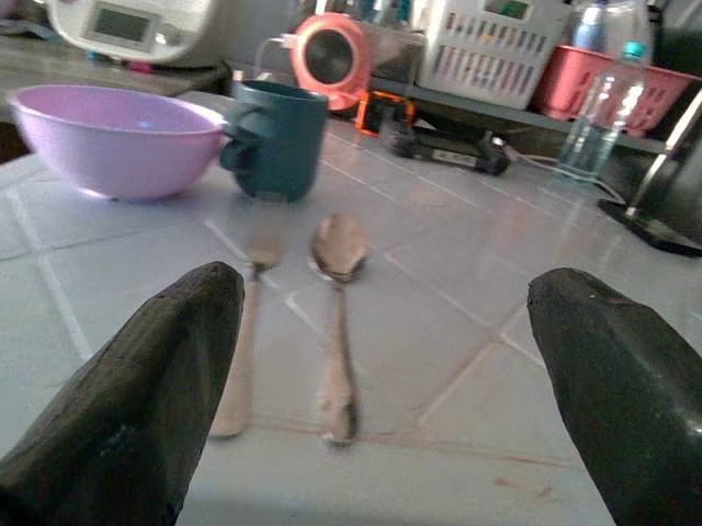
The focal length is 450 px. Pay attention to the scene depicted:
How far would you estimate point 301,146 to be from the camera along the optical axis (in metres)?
0.360

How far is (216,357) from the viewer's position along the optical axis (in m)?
0.085

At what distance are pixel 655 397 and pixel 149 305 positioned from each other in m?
0.079

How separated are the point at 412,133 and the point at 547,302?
603 millimetres

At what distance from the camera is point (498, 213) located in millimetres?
513

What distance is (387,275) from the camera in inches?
12.52

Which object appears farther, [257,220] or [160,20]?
[160,20]

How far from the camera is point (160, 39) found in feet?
2.642

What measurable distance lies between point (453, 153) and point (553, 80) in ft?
1.057

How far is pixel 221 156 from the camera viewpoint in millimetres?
339

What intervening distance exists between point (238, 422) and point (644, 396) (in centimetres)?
15.1

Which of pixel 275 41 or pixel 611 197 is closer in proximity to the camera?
pixel 611 197

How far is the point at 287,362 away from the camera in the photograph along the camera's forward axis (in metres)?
0.216

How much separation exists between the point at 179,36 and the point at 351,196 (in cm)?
58.7

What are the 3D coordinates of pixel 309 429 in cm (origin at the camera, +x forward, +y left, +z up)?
(18.4, 1.7, -7.2)

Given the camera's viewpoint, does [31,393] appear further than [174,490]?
Yes

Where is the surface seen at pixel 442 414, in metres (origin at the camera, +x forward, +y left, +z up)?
(0.210, -0.044, -0.075)

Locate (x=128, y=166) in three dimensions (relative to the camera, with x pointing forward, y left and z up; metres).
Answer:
(0.291, 0.145, 0.059)

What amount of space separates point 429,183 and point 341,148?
142 millimetres

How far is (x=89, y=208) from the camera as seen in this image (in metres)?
0.307

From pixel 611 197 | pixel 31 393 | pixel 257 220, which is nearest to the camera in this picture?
pixel 31 393

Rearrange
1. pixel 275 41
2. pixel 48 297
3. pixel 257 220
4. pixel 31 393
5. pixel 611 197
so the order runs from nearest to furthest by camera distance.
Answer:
pixel 31 393 → pixel 48 297 → pixel 257 220 → pixel 611 197 → pixel 275 41

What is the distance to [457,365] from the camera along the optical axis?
246 mm
